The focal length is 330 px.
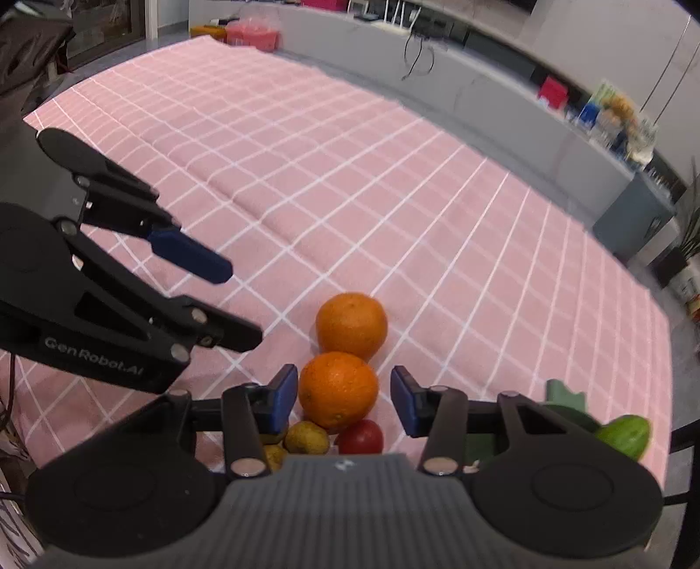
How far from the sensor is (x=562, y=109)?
1160mm

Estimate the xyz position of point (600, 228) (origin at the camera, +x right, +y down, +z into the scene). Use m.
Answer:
(1.160, -0.304, 1.149)

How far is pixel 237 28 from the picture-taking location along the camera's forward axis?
1.423 metres

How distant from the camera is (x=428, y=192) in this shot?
1.118 ft

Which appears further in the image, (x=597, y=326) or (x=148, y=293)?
(x=597, y=326)

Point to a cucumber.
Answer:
[623,433]

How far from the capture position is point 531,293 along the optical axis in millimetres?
295

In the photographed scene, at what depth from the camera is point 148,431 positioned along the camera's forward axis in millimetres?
68

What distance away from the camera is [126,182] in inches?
5.36

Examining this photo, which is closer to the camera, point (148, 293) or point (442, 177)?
point (148, 293)

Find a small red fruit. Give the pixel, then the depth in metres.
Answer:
[360,437], 0.172 metres

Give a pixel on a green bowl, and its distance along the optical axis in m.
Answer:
[564,398], 0.145 m

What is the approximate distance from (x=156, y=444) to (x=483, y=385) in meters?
0.230

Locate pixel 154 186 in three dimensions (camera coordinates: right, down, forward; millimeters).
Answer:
(-191, -107, 270)

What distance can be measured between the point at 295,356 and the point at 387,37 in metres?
1.686

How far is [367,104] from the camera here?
43.6cm

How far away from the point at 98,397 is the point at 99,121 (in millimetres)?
400

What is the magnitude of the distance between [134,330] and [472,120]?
166.5 centimetres

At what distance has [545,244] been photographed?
0.344m

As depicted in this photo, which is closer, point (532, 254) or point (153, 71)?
point (532, 254)
